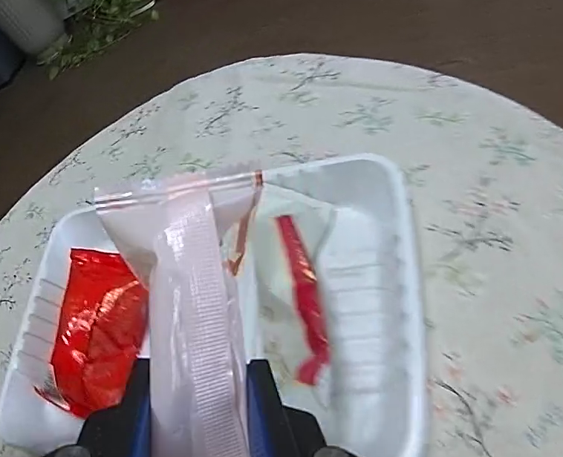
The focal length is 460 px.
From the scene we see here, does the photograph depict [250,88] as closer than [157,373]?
No

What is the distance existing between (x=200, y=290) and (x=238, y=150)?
27.4 cm

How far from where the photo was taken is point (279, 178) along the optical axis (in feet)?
0.992

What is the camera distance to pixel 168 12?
5.770 feet

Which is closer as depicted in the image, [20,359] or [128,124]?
[20,359]

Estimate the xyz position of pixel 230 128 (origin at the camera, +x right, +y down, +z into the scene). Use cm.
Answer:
(-4.2, -8.7, 38.8)

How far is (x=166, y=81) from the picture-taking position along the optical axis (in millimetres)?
1430

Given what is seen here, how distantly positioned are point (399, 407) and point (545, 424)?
0.268ft

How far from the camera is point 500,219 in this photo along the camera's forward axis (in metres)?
0.260

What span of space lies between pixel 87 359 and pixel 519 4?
4.645 ft

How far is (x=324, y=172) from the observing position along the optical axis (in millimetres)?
295

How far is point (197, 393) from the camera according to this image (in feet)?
0.330

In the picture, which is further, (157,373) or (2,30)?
(2,30)

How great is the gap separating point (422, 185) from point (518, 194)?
0.065 meters

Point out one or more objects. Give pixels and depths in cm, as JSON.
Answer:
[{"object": "translucent pink packet", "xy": [197, 337], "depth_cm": 10.6}]

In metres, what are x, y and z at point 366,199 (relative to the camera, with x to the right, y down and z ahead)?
(0.055, -0.019, 0.290)

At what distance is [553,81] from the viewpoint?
929mm

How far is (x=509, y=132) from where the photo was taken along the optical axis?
0.293 metres
